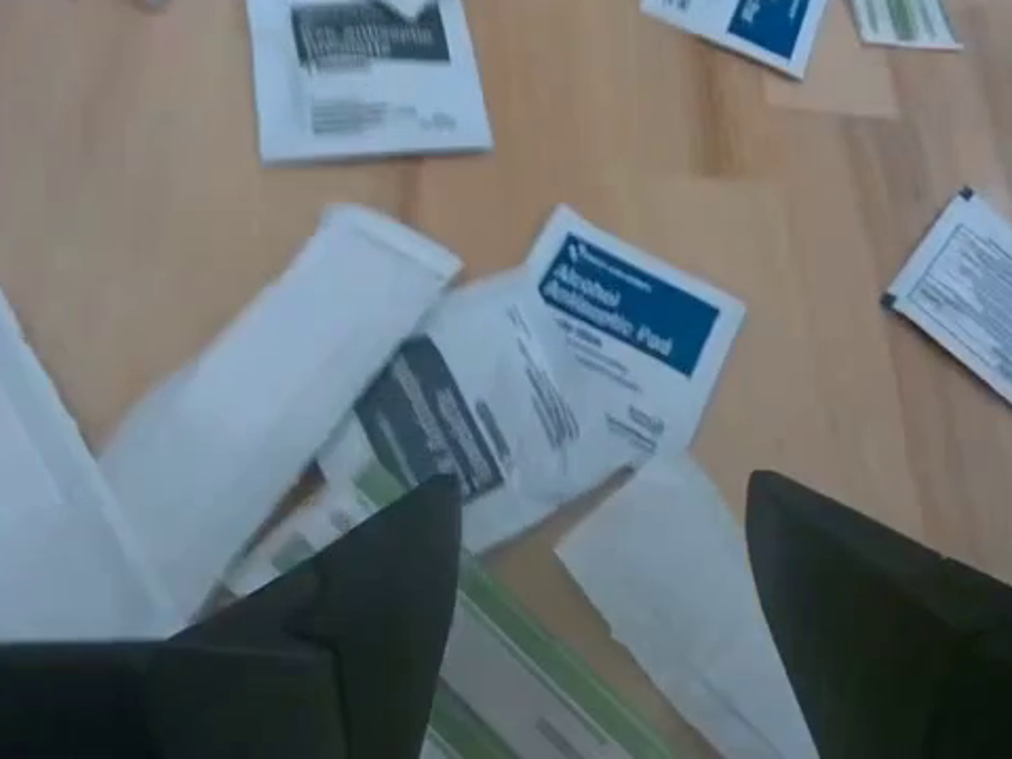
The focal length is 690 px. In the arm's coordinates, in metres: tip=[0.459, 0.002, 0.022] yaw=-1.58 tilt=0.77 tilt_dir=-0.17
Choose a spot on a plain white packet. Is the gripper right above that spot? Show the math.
Plain white packet: at (667, 570)
Spot straight below the gripper: (575, 530)
Error right in the picture: about 0.018 m
Error up in the picture: about -0.007 m
Picture right, in the arm's axes = (cos(yaw), sin(yaw)) = (cos(-1.58), sin(-1.58)) = (-0.009, -1.000)
Picture up, in the arm's axes = (-sin(yaw), cos(yaw)) = (1.000, -0.009)
Move = error right * picture right + error up * picture up = 0.018 * (-0.009, -1.000) + (-0.007) * (1.000, -0.009) = (-0.007, -0.018) m
New position = tip + move = (0.459, 0.002) + (-0.007, -0.018) = (0.452, -0.016) m
Distance to move = sqrt((-0.007)^2 + (-0.018)^2) = 0.019 m
Lined up (within 0.02 m)? 0.019 < 0.02, so yes
